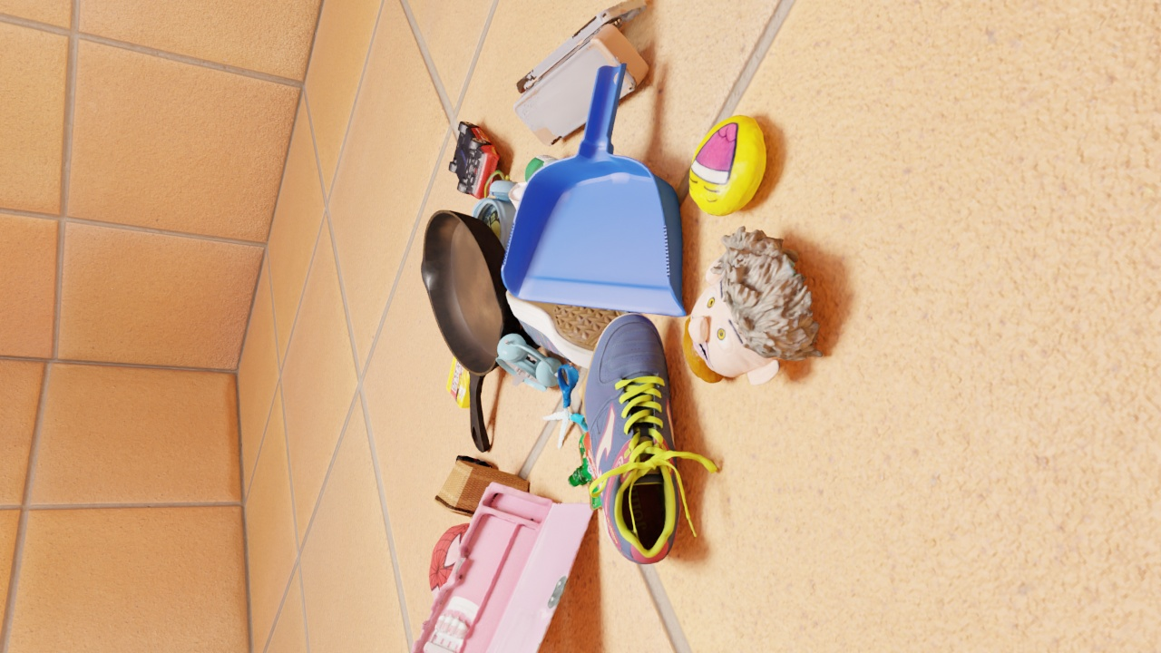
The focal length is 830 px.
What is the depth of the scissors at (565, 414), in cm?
98.6
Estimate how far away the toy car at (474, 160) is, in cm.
128.6
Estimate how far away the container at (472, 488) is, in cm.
108.2
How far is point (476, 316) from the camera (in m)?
1.129
